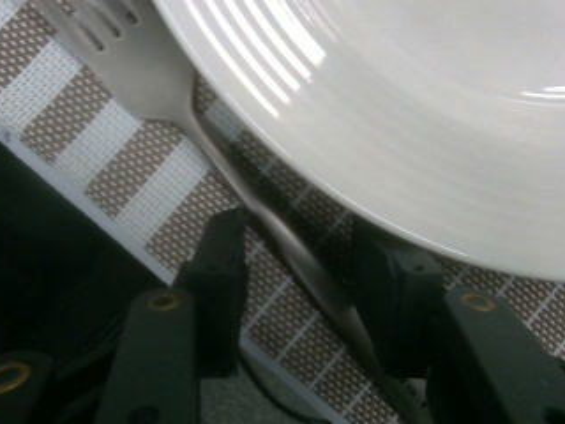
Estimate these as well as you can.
nearest to cam (the point at (495, 345)|the point at (159, 32)) - The point at (495, 345)
which nearer the point at (362, 232) vs the point at (339, 304) - The point at (362, 232)
viewer distance to the point at (110, 260) - 24.4 centimetres
sensor-to-steel fork at (147, 75) distance - 10.2 centimetres
